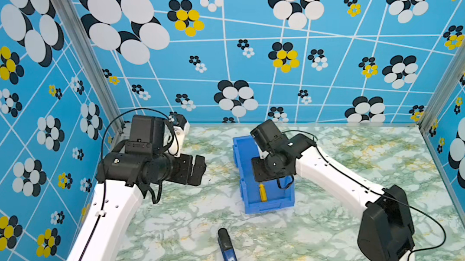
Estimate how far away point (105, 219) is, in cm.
46.2
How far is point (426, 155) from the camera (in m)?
1.137
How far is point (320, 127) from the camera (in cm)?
122.2
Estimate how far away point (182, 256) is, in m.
0.906
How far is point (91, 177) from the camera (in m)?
1.091
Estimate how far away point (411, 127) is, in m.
1.228
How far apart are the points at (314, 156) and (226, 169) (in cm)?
48.6
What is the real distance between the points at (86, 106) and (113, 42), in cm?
23.0
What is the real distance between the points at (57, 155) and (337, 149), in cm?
89.8
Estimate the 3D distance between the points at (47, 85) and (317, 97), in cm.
85.1
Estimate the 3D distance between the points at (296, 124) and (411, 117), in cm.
44.5
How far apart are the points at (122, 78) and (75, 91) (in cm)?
16.8
